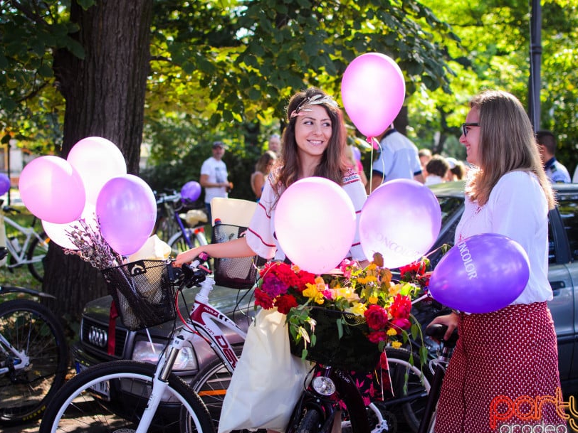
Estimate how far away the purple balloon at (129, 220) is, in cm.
302.5
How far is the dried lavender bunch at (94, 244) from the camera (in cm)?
315.4
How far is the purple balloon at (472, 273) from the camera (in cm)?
235.4
